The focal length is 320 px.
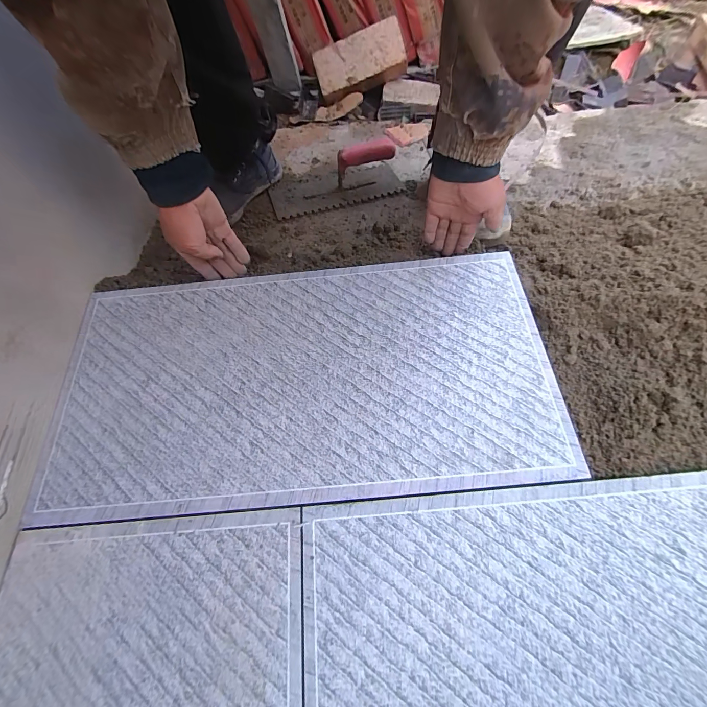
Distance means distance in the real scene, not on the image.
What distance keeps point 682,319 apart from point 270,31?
1028 mm

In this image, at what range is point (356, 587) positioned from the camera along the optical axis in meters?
0.303

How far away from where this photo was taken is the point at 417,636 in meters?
0.286

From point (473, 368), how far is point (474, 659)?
27.0 cm

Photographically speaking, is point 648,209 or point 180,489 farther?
point 648,209

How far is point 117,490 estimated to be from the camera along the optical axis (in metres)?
0.351

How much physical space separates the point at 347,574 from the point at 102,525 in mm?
260

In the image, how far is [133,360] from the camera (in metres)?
0.416

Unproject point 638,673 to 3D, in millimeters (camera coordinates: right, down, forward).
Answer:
(236, 265, 269)

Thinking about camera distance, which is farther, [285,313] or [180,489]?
[285,313]

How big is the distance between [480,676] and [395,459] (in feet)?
0.608

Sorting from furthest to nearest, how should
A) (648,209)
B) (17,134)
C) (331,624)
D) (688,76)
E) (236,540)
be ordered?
(688,76)
(648,209)
(17,134)
(236,540)
(331,624)

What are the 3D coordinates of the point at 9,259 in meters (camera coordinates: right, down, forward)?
(-0.382, -0.105, 0.361)

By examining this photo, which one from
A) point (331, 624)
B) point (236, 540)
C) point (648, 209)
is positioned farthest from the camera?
point (648, 209)

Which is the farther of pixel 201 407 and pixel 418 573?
pixel 201 407

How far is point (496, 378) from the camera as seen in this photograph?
1.249ft

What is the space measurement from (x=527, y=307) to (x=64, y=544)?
58.3cm

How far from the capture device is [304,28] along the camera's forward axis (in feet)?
2.747

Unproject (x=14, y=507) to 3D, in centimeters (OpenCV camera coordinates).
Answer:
(-35.4, 16.0, 33.9)

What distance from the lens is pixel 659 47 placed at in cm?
99.8

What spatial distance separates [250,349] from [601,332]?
44.3cm

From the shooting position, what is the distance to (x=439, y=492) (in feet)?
1.095

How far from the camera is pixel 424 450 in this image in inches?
13.85
